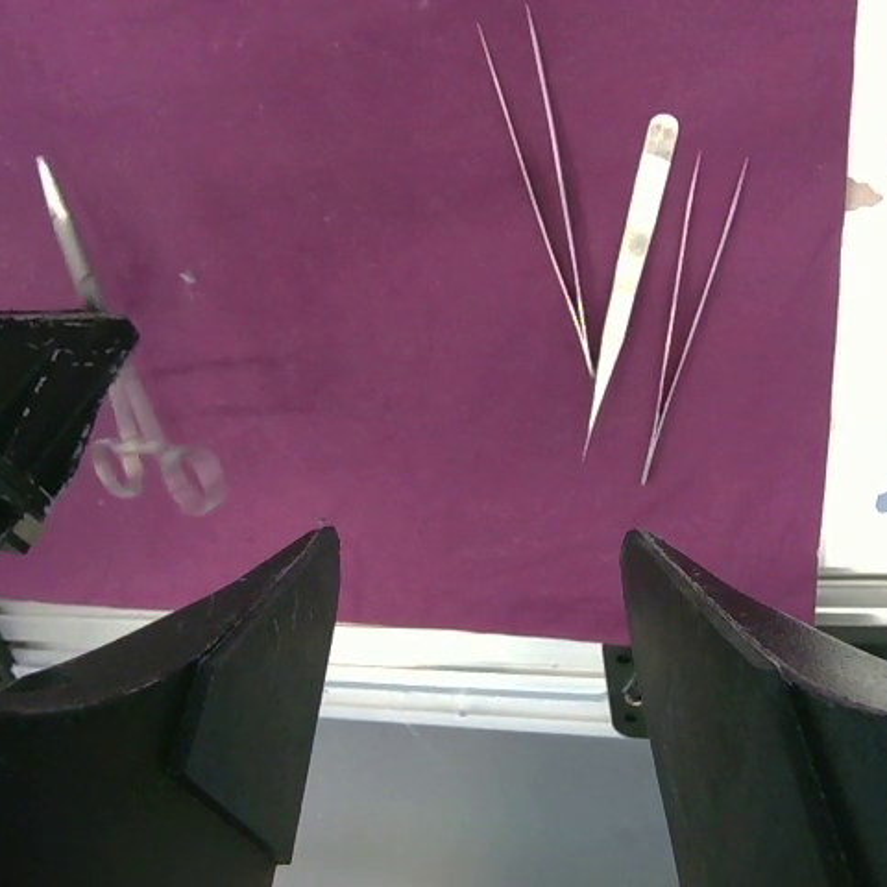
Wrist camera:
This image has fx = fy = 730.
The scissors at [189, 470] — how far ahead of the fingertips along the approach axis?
Around 151 mm to go.
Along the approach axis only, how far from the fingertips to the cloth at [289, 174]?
Roughly 187 mm ahead of the tips.
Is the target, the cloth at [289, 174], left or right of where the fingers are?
That's left.
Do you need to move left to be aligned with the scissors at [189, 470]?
yes
